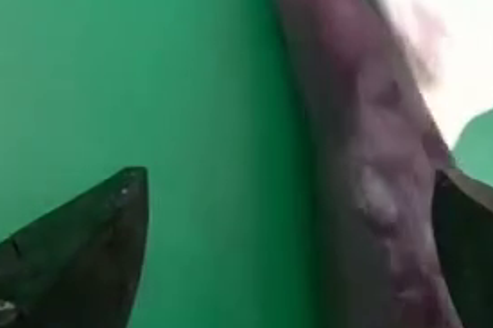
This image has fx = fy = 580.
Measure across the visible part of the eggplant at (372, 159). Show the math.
True span ≈ 3.2 cm
Endpoints: (320, 168), (447, 148)
Span in the image = √((447 - 320)² + (168 - 148)²) = 129 px
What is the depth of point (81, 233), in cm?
7.8
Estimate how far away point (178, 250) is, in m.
0.154
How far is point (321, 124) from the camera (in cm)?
15.0
